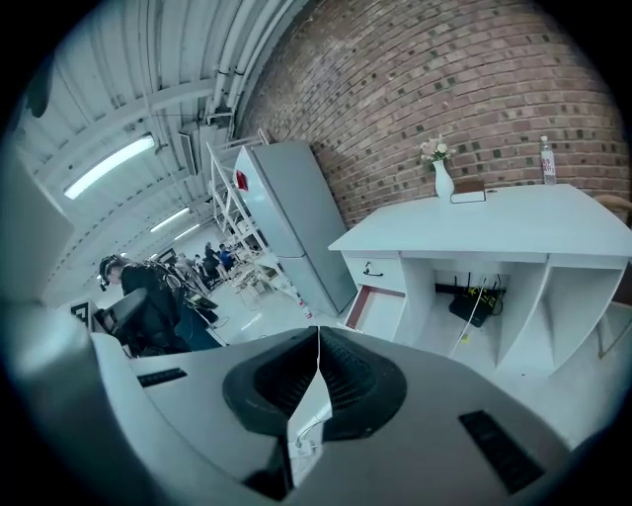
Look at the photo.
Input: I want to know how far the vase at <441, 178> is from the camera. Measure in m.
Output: Its depth is about 0.616 meters.
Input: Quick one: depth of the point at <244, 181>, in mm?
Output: Estimated at 1006 millimeters.
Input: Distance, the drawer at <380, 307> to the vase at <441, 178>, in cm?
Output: Looks like 80.8 centimeters.
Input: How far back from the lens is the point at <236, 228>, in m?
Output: 2.084 meters, roughly.
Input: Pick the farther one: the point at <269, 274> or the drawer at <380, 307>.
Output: Probably the point at <269, 274>.
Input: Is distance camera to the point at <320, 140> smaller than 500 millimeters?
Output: no
